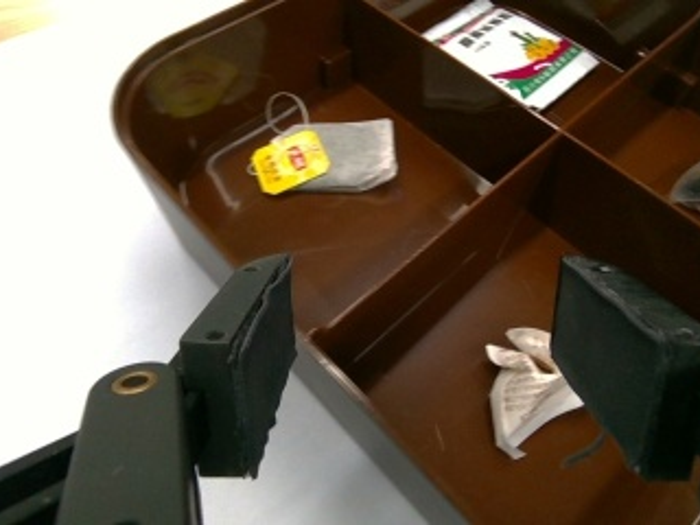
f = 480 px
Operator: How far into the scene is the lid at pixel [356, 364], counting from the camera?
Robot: I'd need a view that shows the lid, and this one doesn't.
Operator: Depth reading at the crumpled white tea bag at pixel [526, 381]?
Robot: ~16.0 cm.
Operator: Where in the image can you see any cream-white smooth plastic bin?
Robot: I'd need a view that shows the cream-white smooth plastic bin, and this one doesn't.
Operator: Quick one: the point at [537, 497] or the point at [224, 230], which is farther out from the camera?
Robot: The point at [224, 230].
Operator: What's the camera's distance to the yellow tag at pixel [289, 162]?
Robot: ~21.9 cm.
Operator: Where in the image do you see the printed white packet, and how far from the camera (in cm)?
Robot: [515, 49], 25.8 cm
